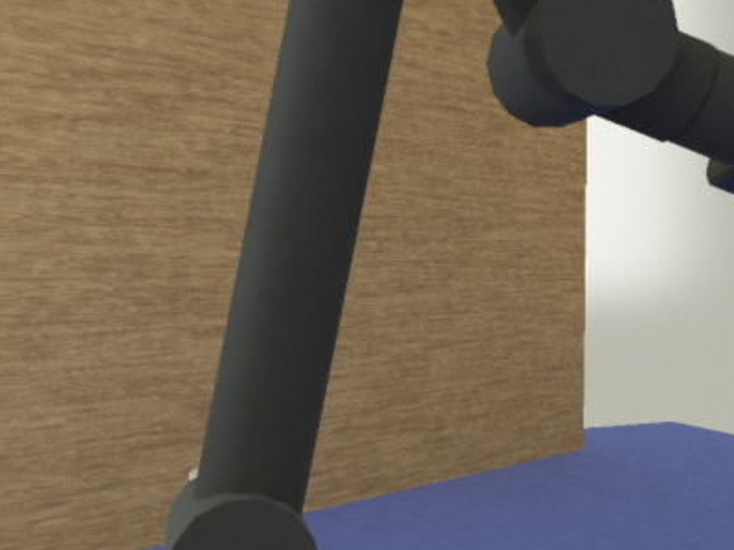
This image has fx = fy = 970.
How far is the spot at (x=562, y=118) beyond the spot at (x=331, y=222) as seen from the camera in centimetres?
Answer:
8.1
How far is the spot at (x=492, y=66) beyond the spot at (x=296, y=277) as seen from the camera in centimetres?
Answer:
10.8
Please tell me the depth of the spot at (x=300, y=112) as seen from the camera. In centimetres, please.
Answer:
50.1
I'd like the distance from the camera to the spot at (x=278, y=186). In centimetres, please.
Answer:
50.2
depth of the spot at (x=349, y=107)
In centimetres, please.
Answer:
50.3
